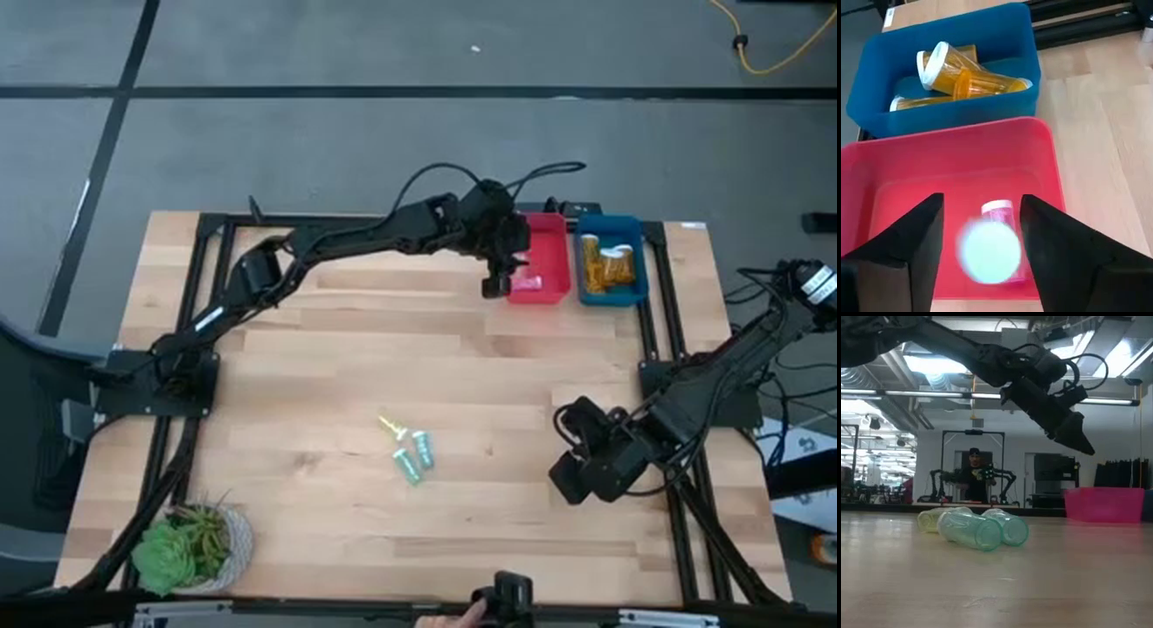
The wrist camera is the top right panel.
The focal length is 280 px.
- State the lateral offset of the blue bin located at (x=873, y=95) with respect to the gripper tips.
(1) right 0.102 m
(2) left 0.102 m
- 2
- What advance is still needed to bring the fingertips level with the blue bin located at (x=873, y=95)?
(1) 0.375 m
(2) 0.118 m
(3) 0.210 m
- 3
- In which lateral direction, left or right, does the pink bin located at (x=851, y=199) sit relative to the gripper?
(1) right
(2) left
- 2
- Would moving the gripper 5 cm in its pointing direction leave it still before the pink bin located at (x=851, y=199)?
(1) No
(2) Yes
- 2
